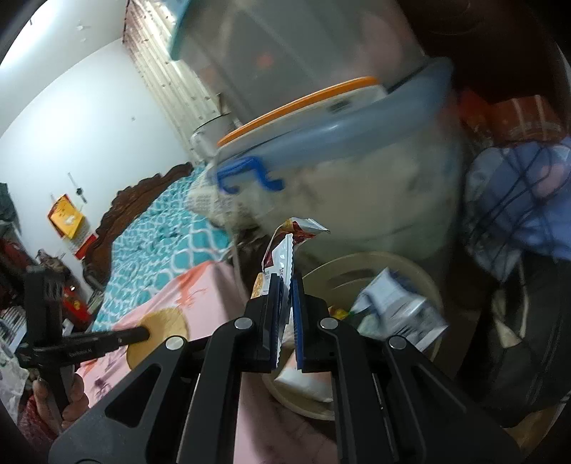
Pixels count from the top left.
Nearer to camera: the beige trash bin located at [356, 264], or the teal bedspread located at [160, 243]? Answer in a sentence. The beige trash bin is the nearer one.
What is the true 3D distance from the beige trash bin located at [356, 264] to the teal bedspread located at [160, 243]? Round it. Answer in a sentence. That's roughly 121 cm.
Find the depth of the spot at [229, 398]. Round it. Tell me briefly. 5 cm or so.
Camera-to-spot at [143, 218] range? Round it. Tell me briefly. Estimated at 186 cm.
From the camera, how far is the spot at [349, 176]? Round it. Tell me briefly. Somewhere near 21 cm.
